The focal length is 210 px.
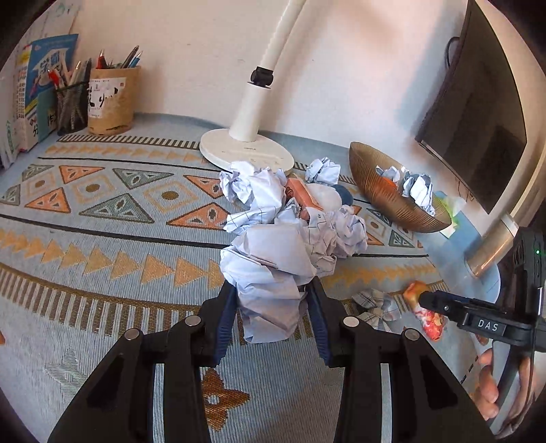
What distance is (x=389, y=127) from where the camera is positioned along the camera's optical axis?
0.428 m

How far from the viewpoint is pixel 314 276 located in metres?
0.102

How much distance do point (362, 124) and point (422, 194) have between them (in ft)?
0.890

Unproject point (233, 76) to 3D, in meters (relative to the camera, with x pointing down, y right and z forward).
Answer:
(-0.279, -0.068, 0.311)

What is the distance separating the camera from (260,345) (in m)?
0.130

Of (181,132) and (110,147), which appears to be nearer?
(110,147)

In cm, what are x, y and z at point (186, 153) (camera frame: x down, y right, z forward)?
(-10.9, -12.4, 27.9)

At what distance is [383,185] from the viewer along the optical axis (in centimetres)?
28.0

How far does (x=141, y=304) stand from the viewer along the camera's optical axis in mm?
119

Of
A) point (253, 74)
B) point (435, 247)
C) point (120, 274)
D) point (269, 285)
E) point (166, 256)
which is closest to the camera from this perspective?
point (269, 285)

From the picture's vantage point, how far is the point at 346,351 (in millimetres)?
63

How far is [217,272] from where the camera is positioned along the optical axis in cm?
16.2

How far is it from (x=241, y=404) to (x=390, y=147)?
0.604 meters

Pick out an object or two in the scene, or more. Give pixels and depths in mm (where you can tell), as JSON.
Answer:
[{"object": "crumpled white paper ball", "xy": [269, 272], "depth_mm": 97}, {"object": "bag", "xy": [423, 312]}]

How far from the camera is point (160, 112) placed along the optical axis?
326mm

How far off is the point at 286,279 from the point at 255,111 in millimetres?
290

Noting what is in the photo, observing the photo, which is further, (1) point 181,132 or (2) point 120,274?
(1) point 181,132

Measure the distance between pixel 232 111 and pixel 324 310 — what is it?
0.394 meters
